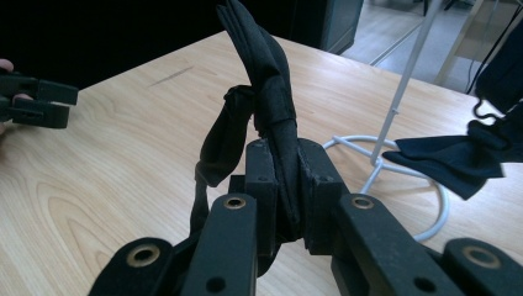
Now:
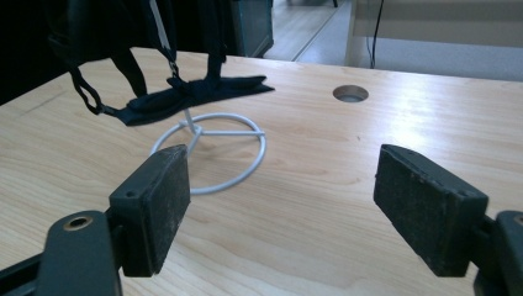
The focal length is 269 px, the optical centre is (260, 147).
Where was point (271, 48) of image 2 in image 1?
[351, 48]
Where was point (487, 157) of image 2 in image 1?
out of view
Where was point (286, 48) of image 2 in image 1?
[365, 51]
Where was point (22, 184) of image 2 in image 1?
[170, 170]
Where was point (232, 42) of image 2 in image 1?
[317, 35]
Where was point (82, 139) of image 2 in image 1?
hidden
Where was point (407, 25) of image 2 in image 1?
out of view
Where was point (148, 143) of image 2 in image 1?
hidden
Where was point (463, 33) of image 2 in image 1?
out of view
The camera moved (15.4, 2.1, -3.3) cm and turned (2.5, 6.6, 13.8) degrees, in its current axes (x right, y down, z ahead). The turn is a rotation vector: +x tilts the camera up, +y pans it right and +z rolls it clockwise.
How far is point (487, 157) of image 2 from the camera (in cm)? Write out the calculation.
Match in image 1: out of view, so can't triangulate
Estimated depth ≈ 26.9 cm
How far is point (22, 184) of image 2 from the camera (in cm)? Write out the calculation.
Match in image 1: (170, 170)
Lens distortion: small
Corrected for the turn = (170, 170) rotated by (-2.5, -6.6, -13.8) degrees = (144, 209)
Shift in x = 144 − 22 = 122 px
Pixels from centre = 144 − 260 = -116 px
Depth = (focal length × move right − pixels from centre × move ahead) / shift = (269 × 15.4 − (-116) × (-3.3)) / 122 = (4142.6 − 382.8) / 122 = 3759.8 / 122 = 30.8 cm
